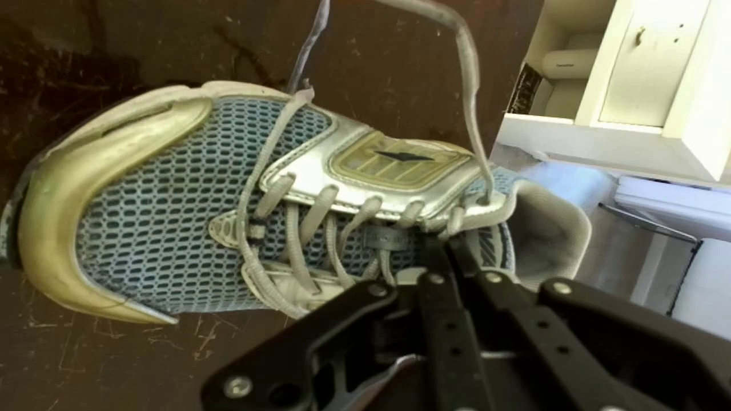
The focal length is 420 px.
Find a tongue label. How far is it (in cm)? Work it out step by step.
Pixel: (381, 237)
Edge pixels: (363, 235), (408, 241)
Size in the image = √((408 - 363)² + (241 - 235)²) = 45 px
Real size ≈ 1.8 cm
Depth = focal length · real size / size in the image = 420 · 1.8 / 45 = 16.8 cm
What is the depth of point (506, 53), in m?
0.367
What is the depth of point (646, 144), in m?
1.038
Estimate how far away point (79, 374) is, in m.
0.233
